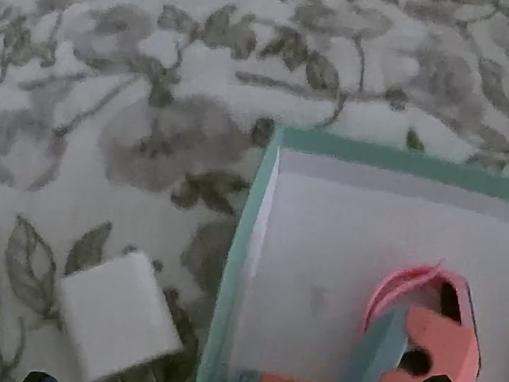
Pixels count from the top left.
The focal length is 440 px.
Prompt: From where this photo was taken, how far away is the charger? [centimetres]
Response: 15 centimetres.

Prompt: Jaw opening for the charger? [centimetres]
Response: The charger: about 4 centimetres.

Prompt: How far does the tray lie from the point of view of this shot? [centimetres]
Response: The tray sits about 15 centimetres away.

